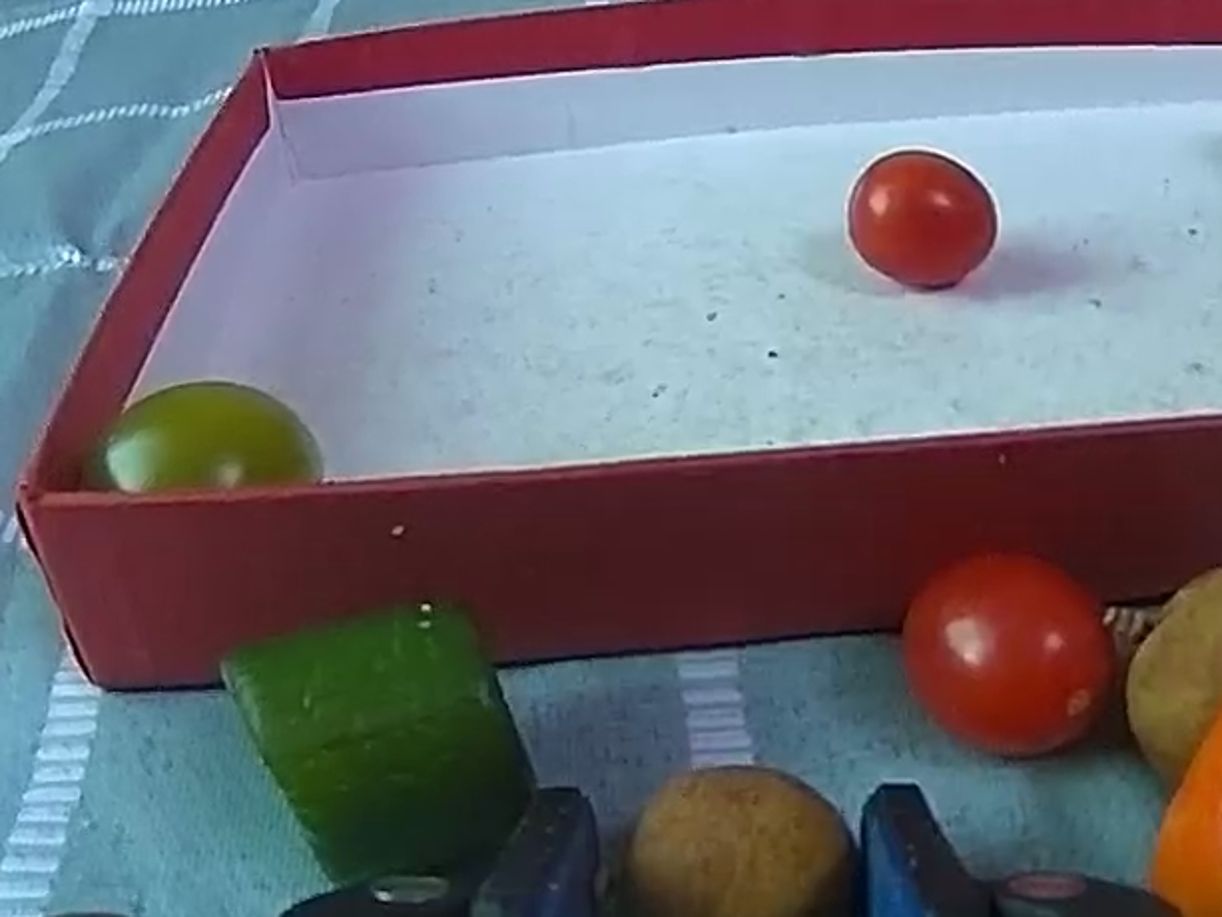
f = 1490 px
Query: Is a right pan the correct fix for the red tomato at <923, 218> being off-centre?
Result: Yes.
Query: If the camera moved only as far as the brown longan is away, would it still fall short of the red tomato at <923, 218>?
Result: Yes.
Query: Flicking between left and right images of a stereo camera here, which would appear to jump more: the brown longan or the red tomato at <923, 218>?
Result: The brown longan.
